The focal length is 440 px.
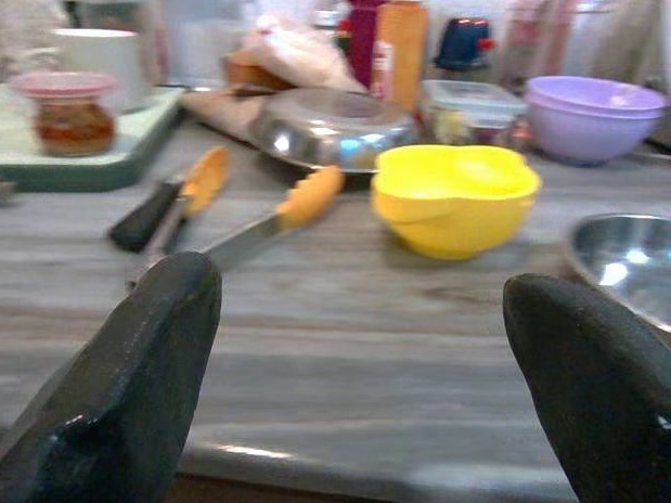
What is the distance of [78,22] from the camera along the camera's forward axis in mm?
617

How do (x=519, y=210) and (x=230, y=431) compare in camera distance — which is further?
(x=519, y=210)

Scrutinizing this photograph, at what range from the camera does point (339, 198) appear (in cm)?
38.5

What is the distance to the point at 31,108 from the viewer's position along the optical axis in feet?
1.192

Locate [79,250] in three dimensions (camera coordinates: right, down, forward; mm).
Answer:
(-169, 0, 291)

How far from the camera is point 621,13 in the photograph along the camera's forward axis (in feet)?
2.178

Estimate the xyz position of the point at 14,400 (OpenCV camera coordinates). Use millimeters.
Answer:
(-137, 64, 187)

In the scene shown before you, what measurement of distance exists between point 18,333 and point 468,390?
0.223 metres

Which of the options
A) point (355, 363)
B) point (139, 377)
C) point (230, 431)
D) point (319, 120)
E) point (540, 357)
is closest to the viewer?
point (139, 377)

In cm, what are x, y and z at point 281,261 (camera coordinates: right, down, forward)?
(-3.6, 0.7, 29.2)

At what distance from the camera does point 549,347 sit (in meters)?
0.083

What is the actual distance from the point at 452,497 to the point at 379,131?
306 millimetres

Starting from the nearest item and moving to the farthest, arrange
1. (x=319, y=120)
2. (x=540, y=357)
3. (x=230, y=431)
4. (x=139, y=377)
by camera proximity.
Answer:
(x=139, y=377) < (x=540, y=357) < (x=230, y=431) < (x=319, y=120)

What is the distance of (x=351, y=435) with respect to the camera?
0.594 ft

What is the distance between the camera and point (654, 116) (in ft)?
1.521

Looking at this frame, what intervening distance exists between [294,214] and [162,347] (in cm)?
25.0

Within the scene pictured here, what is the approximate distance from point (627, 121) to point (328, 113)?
31.4 centimetres

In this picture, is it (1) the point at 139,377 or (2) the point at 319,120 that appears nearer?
(1) the point at 139,377

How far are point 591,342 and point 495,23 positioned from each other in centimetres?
70.5

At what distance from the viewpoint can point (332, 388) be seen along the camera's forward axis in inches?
7.95

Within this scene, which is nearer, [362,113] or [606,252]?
[606,252]

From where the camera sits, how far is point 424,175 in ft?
1.130

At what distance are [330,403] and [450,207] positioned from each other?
0.437ft
